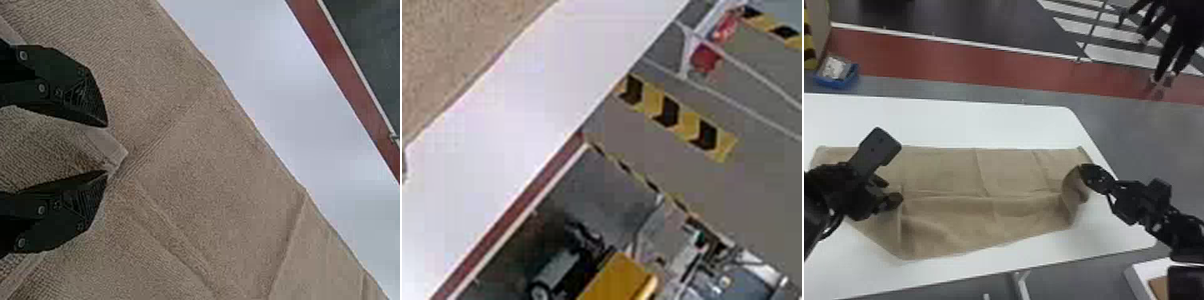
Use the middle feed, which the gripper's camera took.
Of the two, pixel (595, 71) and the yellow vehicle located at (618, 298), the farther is the yellow vehicle located at (618, 298).
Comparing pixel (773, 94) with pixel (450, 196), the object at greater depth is pixel (773, 94).
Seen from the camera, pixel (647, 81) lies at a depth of 239cm.
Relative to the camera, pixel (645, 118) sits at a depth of 247cm.
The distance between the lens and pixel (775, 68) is 243cm.
